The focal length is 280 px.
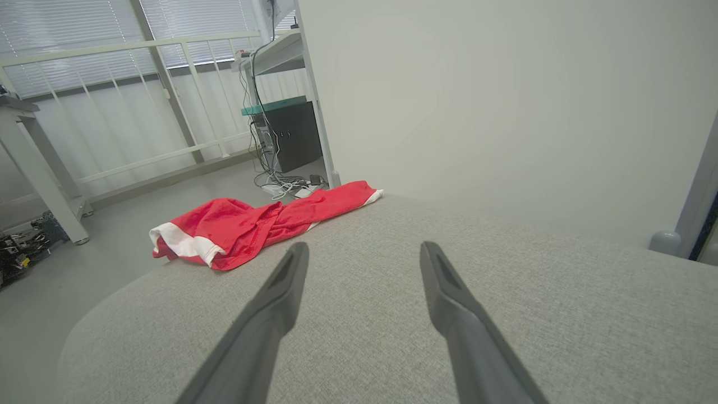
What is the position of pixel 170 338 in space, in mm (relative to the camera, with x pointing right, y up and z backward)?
(-175, -105, -254)

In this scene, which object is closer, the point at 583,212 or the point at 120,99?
the point at 583,212

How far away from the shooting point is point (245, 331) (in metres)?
0.068

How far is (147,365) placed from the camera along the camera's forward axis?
0.766 ft

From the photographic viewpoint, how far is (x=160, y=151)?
7.447 ft

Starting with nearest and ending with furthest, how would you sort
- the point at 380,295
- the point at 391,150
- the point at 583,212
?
the point at 380,295 → the point at 583,212 → the point at 391,150

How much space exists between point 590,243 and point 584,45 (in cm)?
37.2

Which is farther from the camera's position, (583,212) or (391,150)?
(391,150)

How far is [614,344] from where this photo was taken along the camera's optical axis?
16.8 cm

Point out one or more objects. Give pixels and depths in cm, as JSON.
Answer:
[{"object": "garment", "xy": [252, 225], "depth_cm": 39.2}]

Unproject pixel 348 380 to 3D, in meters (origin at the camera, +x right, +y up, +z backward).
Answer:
(-0.007, -0.101, -0.180)

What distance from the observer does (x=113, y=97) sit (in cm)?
198.7

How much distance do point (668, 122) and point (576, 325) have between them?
450 millimetres

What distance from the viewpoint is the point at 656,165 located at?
1.414 feet

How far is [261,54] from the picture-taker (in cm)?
130.2

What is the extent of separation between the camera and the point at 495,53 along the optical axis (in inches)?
21.13

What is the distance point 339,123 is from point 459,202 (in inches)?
19.40

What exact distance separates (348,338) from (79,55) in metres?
2.776
